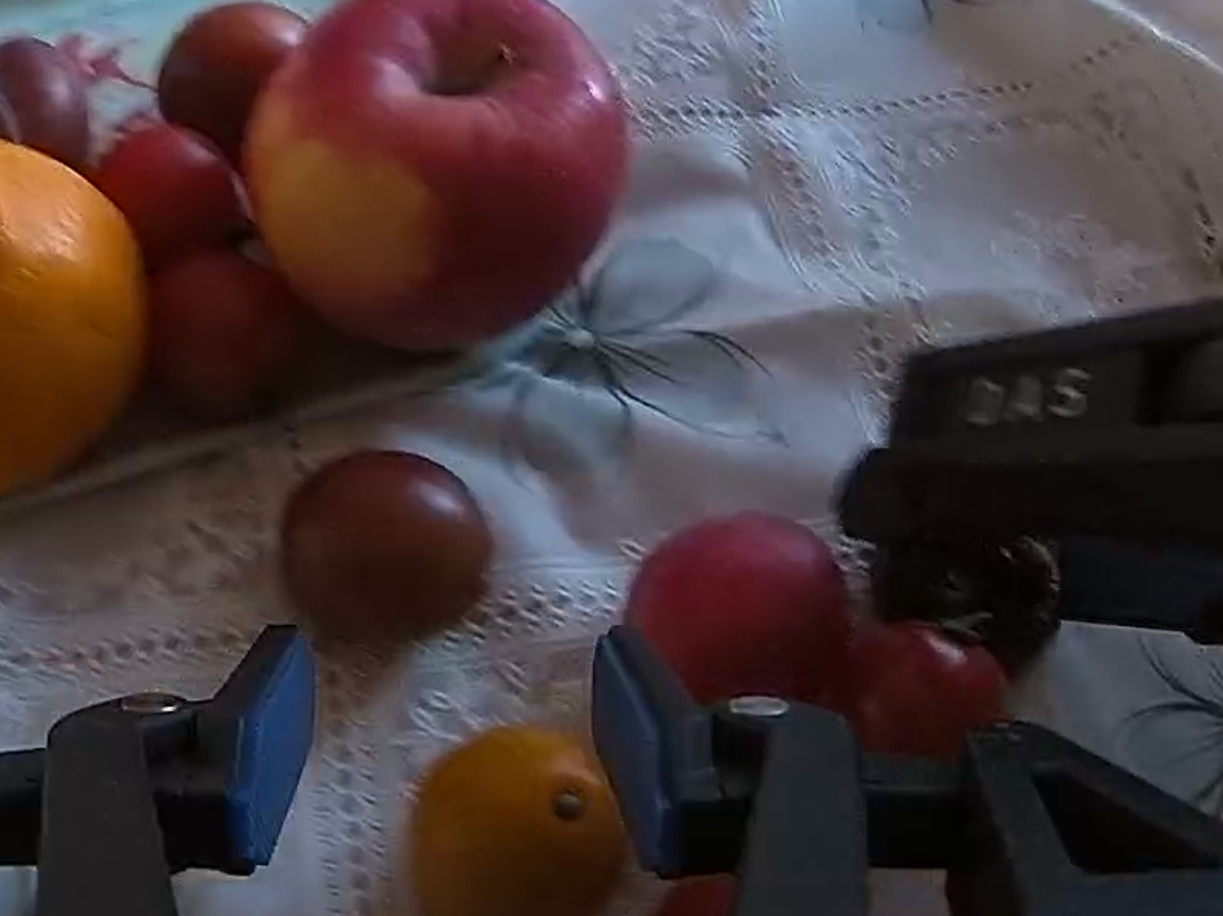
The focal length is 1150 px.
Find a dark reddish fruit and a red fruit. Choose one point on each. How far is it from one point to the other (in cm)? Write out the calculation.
Dark reddish fruit: at (387, 544), depth ≈ 20.3 cm
Red fruit: at (738, 605), depth ≈ 19.5 cm
Gap in the image plane ≈ 6.2 cm
Depth gap = 20.3 - 19.5 = 0.8 cm
Straight-line distance = sqrt(gap in the image plane^2 + depth gap^2) = sqrt(6.2^2 + 0.8^2) = 6.3 cm
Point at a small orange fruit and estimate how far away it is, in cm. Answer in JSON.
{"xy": [515, 844], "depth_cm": 17.3}
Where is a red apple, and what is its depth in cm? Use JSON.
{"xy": [438, 160], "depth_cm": 20.0}
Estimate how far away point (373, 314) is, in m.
0.22
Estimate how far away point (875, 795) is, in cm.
9.3
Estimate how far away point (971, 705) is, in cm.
18.8
